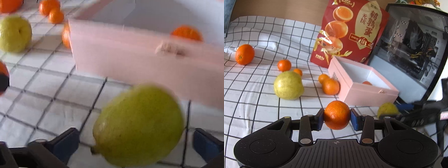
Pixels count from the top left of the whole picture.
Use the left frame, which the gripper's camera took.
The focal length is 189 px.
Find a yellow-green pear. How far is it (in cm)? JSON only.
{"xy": [139, 125], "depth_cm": 10.5}
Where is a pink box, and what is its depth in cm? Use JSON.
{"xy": [158, 69], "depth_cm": 17.7}
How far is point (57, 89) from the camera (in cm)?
20.5
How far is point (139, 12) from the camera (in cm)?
32.7
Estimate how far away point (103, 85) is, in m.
0.209
